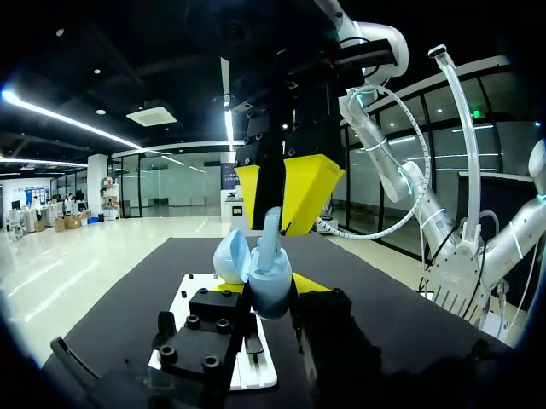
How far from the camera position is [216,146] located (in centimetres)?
493.2

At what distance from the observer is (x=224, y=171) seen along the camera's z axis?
4.351 meters

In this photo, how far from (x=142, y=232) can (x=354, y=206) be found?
4461 mm

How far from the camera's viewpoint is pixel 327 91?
0.072 metres

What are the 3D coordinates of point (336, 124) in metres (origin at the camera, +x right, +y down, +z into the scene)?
(0.029, -0.040, 0.077)

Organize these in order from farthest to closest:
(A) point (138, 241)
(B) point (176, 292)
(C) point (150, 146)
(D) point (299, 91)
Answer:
(C) point (150, 146) > (A) point (138, 241) > (B) point (176, 292) > (D) point (299, 91)

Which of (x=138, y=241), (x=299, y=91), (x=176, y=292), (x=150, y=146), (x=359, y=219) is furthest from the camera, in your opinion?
(x=150, y=146)

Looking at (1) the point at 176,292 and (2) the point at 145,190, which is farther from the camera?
(2) the point at 145,190

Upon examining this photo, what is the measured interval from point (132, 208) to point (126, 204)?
0.907 ft

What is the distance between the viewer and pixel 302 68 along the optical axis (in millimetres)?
73

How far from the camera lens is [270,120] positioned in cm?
9.8

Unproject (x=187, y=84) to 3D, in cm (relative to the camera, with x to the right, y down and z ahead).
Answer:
(-150.3, -208.6, 224.7)

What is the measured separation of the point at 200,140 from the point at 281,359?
5.560 metres

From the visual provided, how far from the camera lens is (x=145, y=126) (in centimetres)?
332.8

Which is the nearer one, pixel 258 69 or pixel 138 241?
pixel 258 69

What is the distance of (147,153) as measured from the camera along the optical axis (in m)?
4.542

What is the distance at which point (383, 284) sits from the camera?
337 millimetres

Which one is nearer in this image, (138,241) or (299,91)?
(299,91)

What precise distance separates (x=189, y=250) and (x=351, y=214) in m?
3.443

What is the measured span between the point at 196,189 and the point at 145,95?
10.226 ft

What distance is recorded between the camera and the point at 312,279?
0.401 m

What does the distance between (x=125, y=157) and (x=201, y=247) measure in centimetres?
629.9

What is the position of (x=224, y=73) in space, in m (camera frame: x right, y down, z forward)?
(-0.693, -1.820, 1.871)
